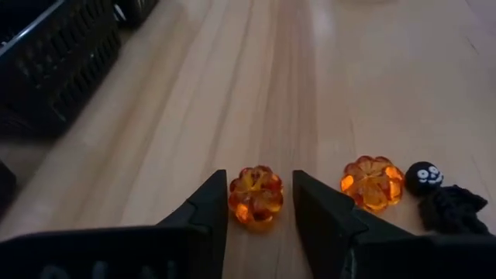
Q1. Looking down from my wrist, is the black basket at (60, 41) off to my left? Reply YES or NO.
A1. YES.

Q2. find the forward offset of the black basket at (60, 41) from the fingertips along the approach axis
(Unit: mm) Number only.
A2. 37

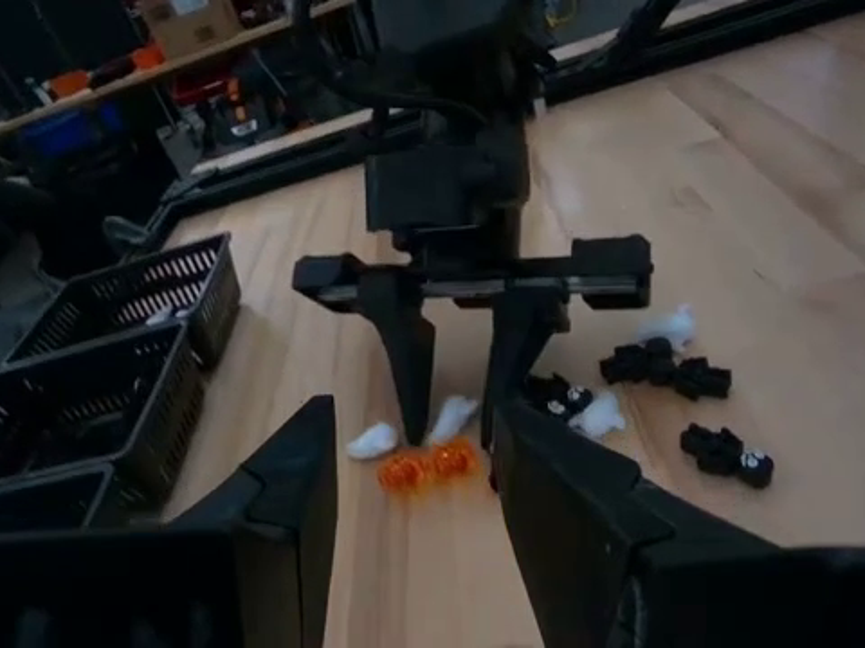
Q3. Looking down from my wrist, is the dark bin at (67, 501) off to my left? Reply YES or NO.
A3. YES.

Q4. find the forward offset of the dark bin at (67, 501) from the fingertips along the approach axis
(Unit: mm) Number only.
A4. 137

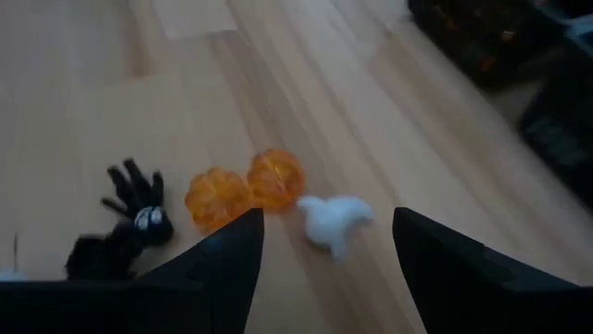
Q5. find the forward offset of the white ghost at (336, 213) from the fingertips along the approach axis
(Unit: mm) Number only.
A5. 8

